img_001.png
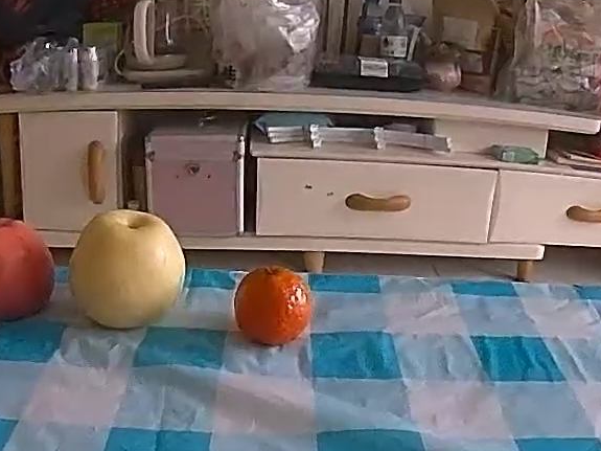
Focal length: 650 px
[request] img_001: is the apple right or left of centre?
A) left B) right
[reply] A
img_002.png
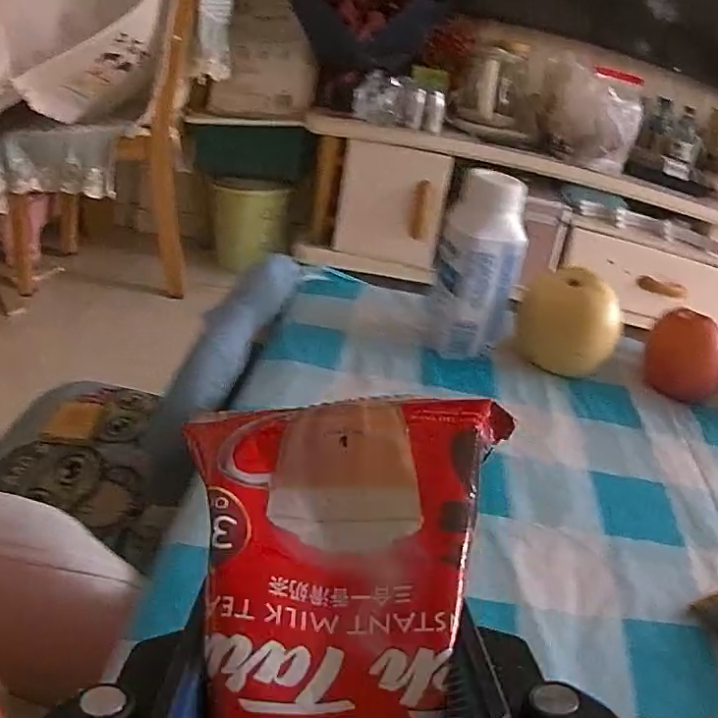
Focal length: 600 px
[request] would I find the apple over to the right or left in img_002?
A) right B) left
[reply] A
